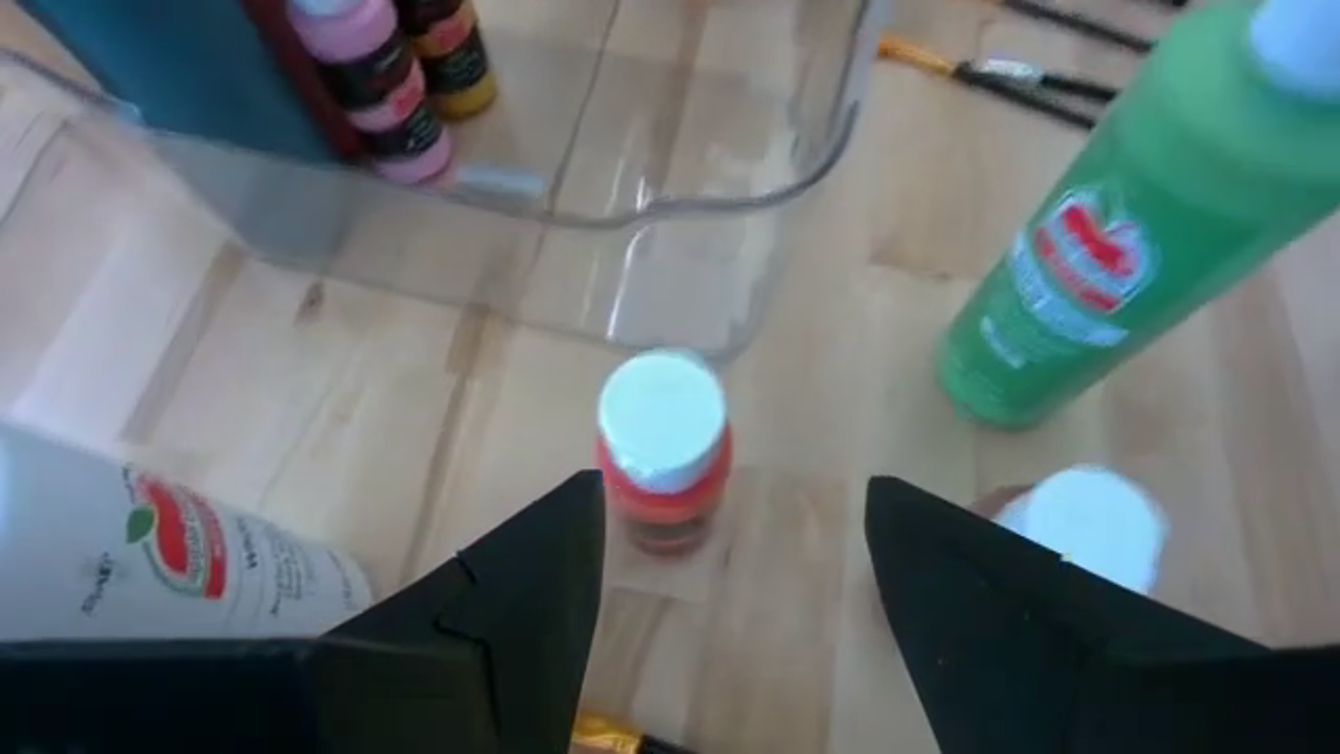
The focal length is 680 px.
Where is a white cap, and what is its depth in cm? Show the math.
Location: (662, 396)
Edges: (661, 350), (661, 493)
Size in pixels = 493 - 350 = 143 px
Real size: about 3.1 cm
Distance from the camera = focal length * real size / size in pixels = 680 * 3.1 / 143 = 14.7 cm
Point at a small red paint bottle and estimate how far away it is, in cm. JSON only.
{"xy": [662, 447], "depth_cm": 14.0}
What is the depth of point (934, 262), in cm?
27.5
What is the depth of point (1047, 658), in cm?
6.3
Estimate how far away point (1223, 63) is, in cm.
12.8
